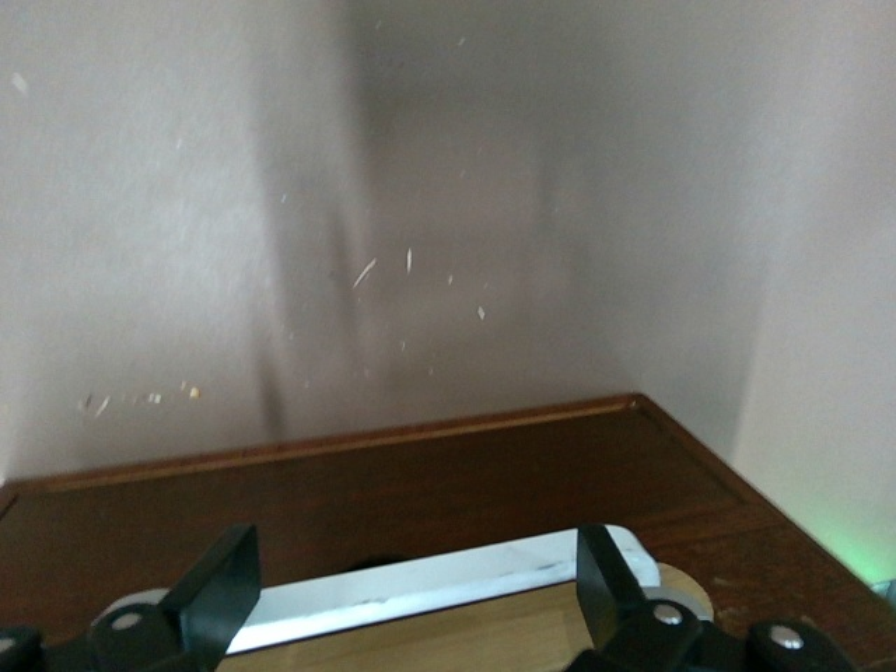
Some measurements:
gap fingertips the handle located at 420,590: 13 millimeters
